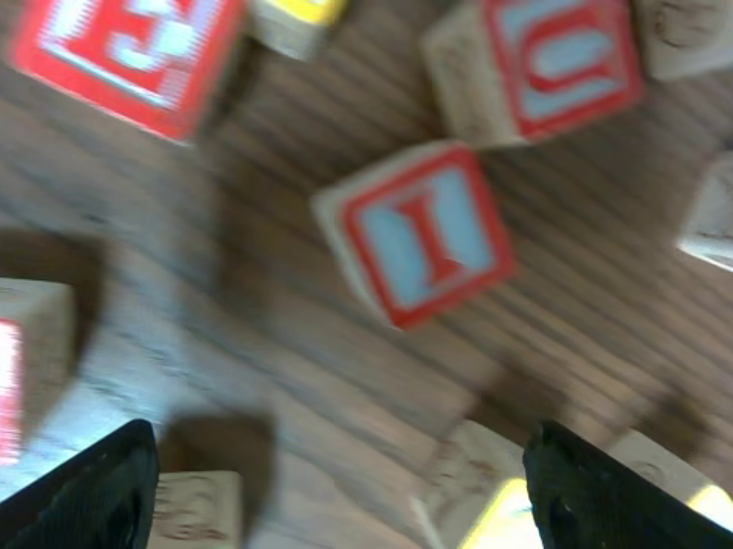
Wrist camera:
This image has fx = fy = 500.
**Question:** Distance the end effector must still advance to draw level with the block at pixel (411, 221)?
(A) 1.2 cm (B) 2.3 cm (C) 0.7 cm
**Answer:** (B) 2.3 cm

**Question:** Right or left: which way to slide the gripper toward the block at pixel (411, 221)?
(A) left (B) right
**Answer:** (B) right

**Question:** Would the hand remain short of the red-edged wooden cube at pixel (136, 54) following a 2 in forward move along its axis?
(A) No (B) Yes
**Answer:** (A) No

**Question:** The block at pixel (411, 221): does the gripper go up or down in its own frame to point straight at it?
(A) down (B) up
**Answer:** (B) up

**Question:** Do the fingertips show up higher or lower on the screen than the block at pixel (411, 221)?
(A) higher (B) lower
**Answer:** (B) lower

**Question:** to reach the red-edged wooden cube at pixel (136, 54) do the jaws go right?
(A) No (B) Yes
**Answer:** (A) No

